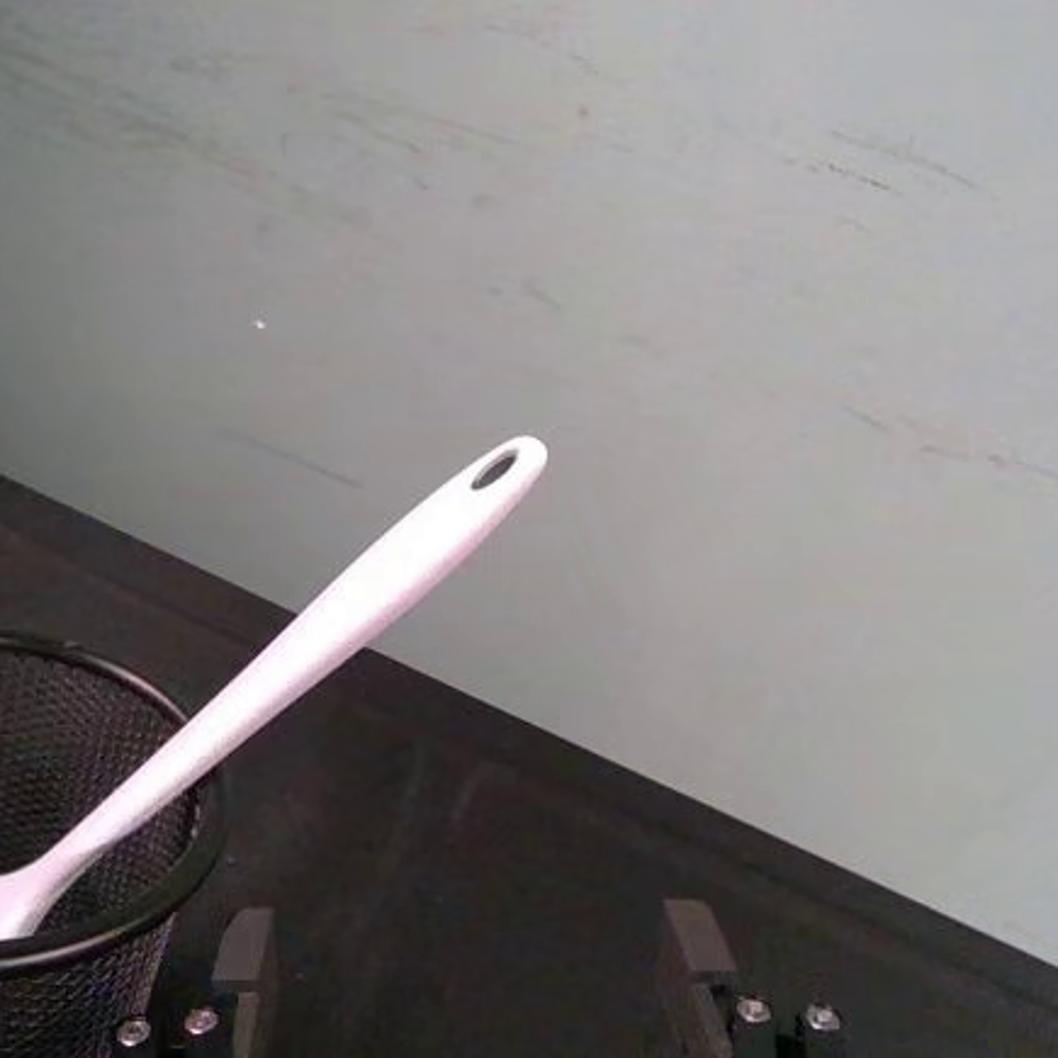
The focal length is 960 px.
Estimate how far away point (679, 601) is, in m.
0.714
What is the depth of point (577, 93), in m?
0.614
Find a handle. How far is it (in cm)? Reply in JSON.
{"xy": [456, 519], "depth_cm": 17.3}
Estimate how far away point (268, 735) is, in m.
0.369
